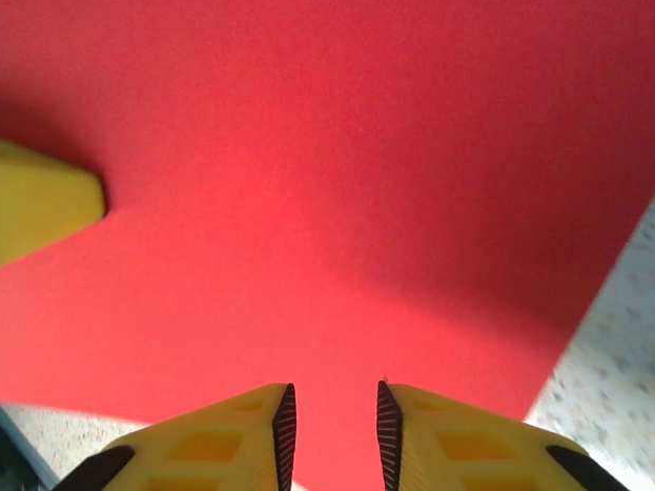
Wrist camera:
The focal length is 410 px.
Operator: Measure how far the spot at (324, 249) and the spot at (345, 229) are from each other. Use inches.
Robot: 0.4 inches
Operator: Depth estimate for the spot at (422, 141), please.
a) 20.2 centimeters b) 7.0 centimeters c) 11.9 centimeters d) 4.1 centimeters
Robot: c
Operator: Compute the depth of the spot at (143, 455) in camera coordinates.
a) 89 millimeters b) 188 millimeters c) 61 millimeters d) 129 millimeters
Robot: c
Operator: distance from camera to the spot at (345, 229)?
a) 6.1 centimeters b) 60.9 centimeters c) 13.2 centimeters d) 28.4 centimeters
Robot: c
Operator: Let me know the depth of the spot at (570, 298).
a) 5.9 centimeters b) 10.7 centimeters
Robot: b
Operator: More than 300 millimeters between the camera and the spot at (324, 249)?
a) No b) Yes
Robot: a
